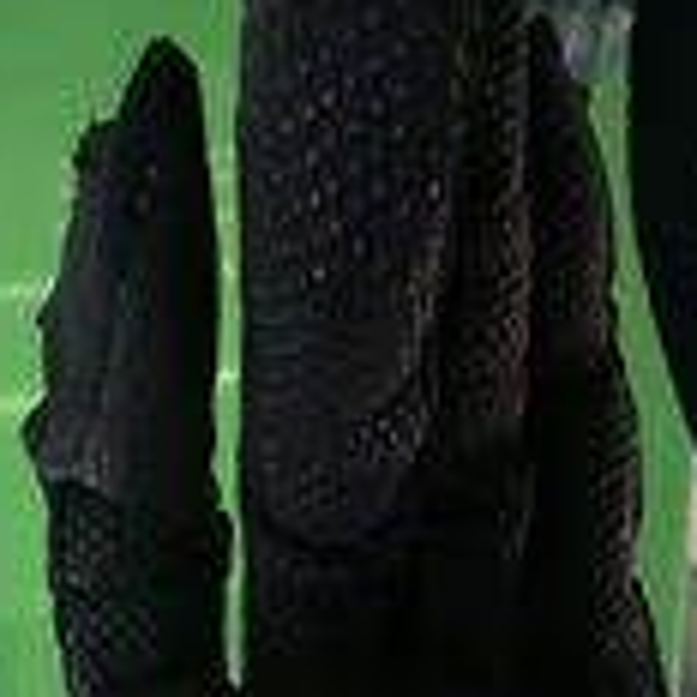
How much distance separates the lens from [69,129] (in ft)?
3.794

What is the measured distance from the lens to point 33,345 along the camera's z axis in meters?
1.209

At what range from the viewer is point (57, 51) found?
3.707ft

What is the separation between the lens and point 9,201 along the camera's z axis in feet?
3.789

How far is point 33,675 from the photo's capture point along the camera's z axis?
52.44 inches

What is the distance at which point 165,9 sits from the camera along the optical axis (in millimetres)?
1156

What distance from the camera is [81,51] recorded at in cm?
114.0

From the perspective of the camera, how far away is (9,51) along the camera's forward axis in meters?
1.114

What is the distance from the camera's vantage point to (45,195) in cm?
116.6
